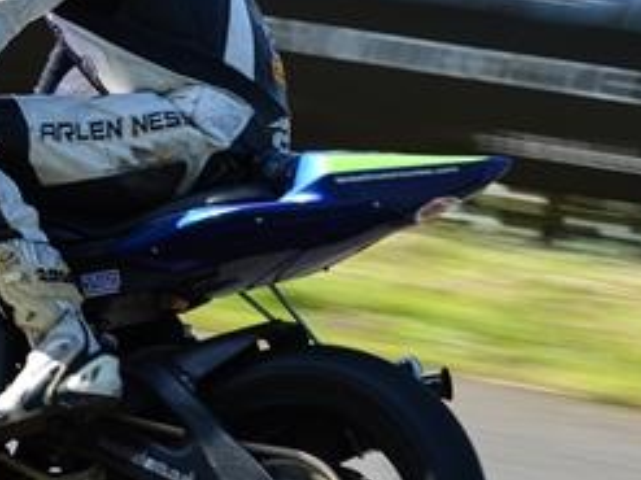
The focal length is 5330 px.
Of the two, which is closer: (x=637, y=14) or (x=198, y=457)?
(x=198, y=457)

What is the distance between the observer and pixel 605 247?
2110 cm

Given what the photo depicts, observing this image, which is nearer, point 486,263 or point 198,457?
point 198,457

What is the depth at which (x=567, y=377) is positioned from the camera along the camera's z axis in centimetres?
1742

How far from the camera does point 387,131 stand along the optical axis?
70.2 ft

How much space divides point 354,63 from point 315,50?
0.19 m

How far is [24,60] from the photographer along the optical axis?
22.4 m

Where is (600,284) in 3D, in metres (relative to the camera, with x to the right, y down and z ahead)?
(1.06, 0.17, 20.10)

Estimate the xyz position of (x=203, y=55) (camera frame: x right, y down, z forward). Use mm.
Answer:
(-238, -375, 10878)

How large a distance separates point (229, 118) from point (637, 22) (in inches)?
393

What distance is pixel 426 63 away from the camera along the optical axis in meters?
21.2

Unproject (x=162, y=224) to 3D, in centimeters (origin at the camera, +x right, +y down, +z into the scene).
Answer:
(-31, -3, 1061)

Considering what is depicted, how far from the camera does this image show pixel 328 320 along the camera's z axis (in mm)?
18458

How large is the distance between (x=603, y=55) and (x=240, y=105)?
995 centimetres

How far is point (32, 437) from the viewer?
11.0 metres

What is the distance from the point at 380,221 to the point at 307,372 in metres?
0.37

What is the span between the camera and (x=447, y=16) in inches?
832

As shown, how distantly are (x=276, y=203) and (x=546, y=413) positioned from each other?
610 cm

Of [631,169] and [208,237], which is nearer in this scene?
[208,237]

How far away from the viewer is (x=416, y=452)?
1016cm

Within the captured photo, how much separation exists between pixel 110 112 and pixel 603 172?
10.3 m
